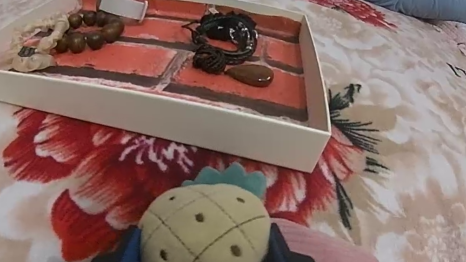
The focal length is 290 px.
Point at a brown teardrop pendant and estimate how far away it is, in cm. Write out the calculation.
Location: (253, 75)
Opposite edges: (228, 68), (272, 79)
Span in the image = √((272 − 228)² + (79 − 68)²) = 45 px
Real span ≈ 3.9 cm
Depth = focal length × real span / span in the image = 290 × 3.9 / 45 = 25.1 cm
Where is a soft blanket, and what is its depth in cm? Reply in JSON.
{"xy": [444, 167], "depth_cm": 18.6}
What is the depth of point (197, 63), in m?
0.248
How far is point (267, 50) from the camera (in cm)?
29.3
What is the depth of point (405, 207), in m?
0.162
